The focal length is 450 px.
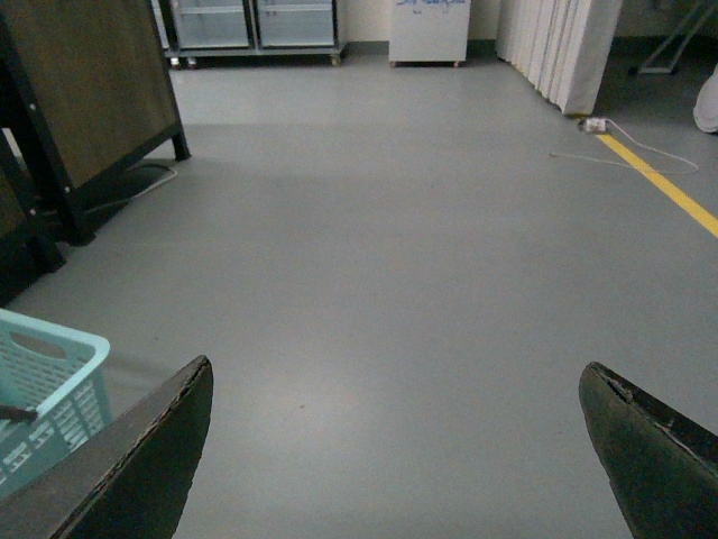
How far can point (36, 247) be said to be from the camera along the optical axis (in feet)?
3.440

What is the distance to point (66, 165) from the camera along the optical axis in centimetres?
110.2

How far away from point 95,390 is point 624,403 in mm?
602

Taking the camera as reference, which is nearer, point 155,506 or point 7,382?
point 155,506

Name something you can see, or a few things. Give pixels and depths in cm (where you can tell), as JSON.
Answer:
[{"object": "dark wooden cabinet", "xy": [91, 101]}, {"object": "basket", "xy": [79, 359], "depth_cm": 56.8}]

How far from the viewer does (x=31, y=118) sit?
1005mm

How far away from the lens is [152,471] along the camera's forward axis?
7.5 cm

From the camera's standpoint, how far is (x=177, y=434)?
0.082 m

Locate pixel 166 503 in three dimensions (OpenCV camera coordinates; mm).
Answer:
(-35, 41, 80)

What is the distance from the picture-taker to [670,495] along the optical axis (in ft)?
0.245

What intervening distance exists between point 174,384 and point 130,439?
0.015 m

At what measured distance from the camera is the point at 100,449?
6.9cm

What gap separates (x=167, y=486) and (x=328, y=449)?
2.057 ft

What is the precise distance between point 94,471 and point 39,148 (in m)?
1.250

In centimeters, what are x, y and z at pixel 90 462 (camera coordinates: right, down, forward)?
(-4.1, 2.8, 6.7)

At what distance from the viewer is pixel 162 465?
7.7 cm

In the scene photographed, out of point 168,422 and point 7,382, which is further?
point 7,382
